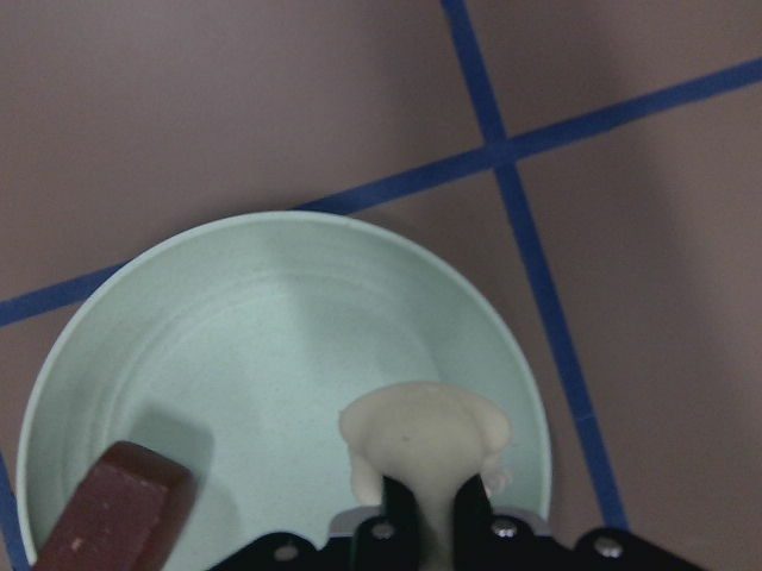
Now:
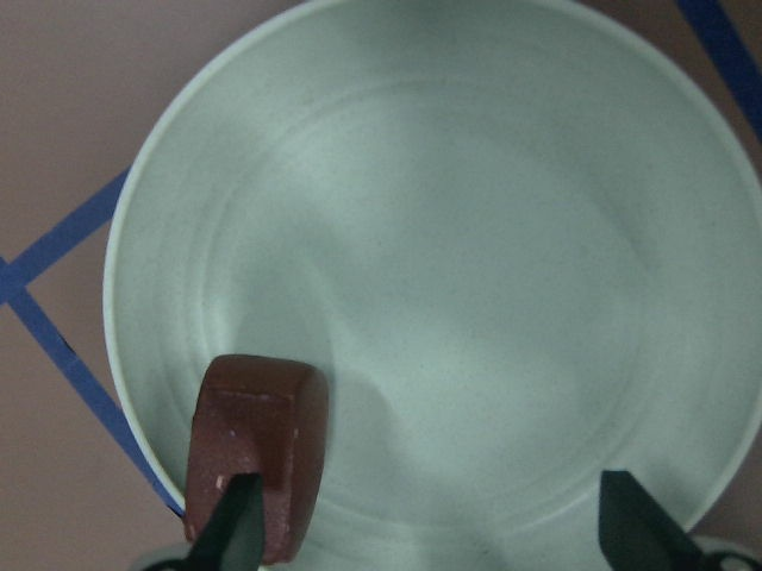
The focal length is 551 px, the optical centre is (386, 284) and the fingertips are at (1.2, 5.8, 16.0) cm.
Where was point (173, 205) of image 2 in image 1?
[124, 315]
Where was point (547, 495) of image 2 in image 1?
out of view
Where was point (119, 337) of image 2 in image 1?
[38, 411]
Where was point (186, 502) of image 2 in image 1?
[38, 557]
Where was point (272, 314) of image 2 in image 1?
[170, 422]
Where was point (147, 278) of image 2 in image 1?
[79, 367]
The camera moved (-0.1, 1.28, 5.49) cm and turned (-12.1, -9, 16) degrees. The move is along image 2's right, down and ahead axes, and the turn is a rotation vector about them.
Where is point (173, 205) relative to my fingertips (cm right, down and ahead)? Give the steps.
Same point in image 1: (124, 315)
Lens distortion: small
Without the rotation = (124, 315) rotated by (12.1, 9, -16) degrees = (225, 256)
Parallax in x = 225 - 173 = 52 px
Pixels from centre = 225 - 386 = -161 px
Depth = (focal length * move right - pixels from centre * move ahead) / parallax = (551 * (-0.1) - (-161) * 5.49) / 52 = (-55.1 - (-883.89)) / 52 = 828.79 / 52 = 15.9 cm
Right of the camera = (x - centre x) * depth / focal length = (173 - 386) * 15.9 / 551 = -6.1 cm
Down from the camera = (y - centre y) * depth / focal length = (205 - 284) * 15.9 / 551 = -2.3 cm
Offset = (right, down, depth) - fingertips = (-6.1, -2.3, 15.9) - (1.2, 5.8, 16.0) = (-7.3, -8.1, -0.1) cm
Between the fingers? no
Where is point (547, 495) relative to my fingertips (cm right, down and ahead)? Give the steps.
Same point in image 1: out of view, so can't triangulate
Depth: about 18.1 cm
Right of the camera = (x - centre x) * depth / focal length = (547 - 386) * 18.1 / 551 = 5.3 cm
Down from the camera = (y - centre y) * depth / focal length = (495 - 284) * 18.1 / 551 = 6.9 cm
Offset = (right, down, depth) - fingertips = (5.3, 6.9, 18.1) - (1.2, 5.8, 16.0) = (4.1, 1.1, 2.1) cm
Between the fingers? no
